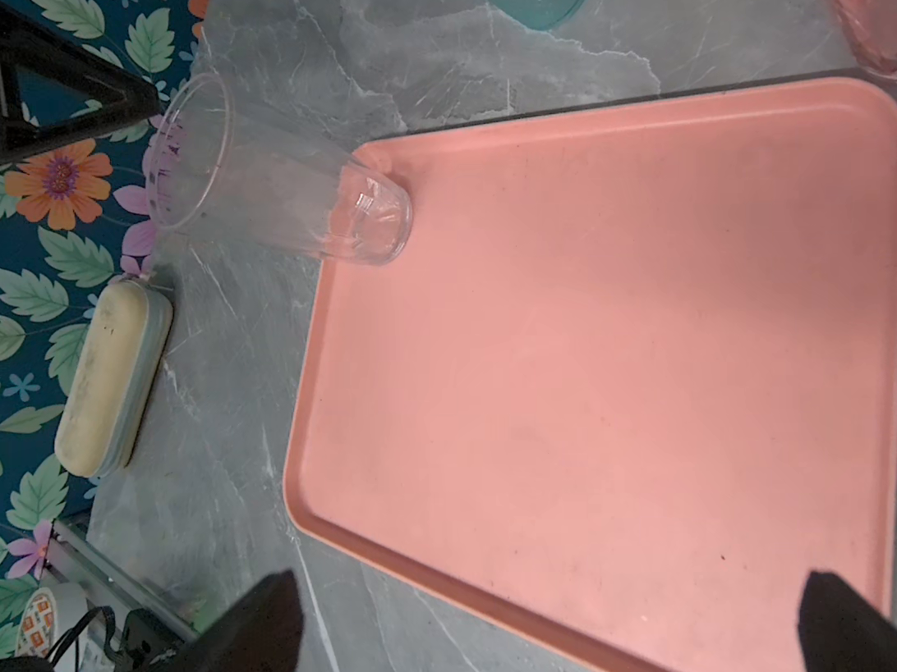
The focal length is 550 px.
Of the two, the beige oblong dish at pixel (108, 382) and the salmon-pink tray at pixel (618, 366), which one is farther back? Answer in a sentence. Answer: Of the beige oblong dish at pixel (108, 382) and the salmon-pink tray at pixel (618, 366), the one sitting further away is the beige oblong dish.
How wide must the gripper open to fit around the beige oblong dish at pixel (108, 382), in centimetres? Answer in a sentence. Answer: The estimated width of the beige oblong dish at pixel (108, 382) is 7.2 cm.
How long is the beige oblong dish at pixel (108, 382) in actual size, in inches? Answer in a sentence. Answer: A ruler laid along the beige oblong dish at pixel (108, 382) would read about 7.3 in.
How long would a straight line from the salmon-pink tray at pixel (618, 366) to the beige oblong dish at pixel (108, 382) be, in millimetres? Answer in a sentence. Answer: In the real scene, the salmon-pink tray at pixel (618, 366) and the beige oblong dish at pixel (108, 382) are separated by 513 mm, point to point.
